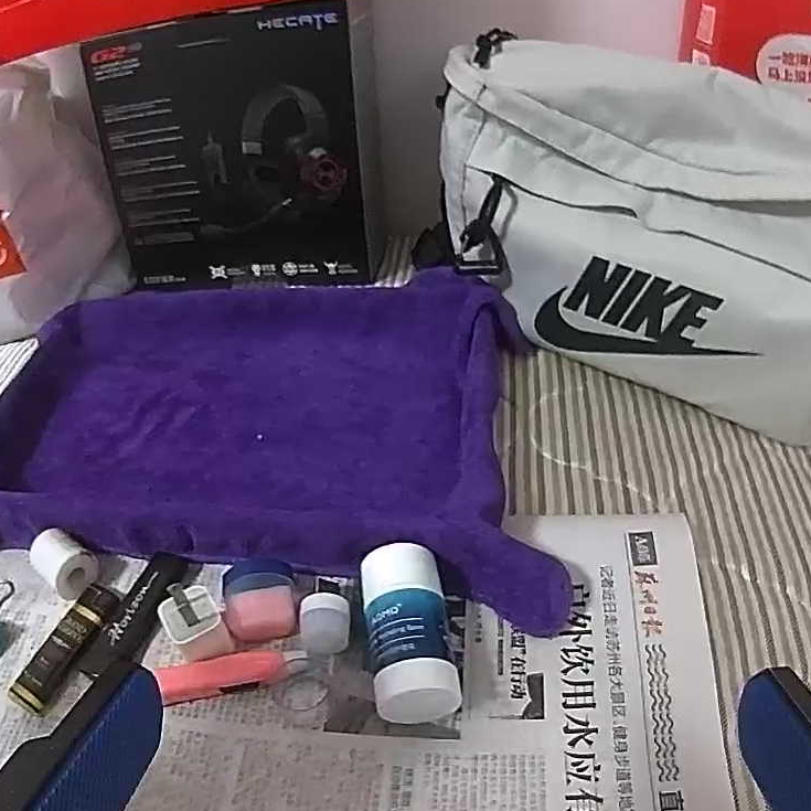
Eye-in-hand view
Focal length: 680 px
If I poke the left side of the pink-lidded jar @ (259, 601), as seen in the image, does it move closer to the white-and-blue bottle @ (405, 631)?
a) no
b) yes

b

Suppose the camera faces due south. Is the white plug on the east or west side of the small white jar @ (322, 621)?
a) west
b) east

b

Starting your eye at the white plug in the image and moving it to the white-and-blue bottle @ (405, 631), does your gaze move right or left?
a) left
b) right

b

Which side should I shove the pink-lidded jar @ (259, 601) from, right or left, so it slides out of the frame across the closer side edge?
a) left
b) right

b

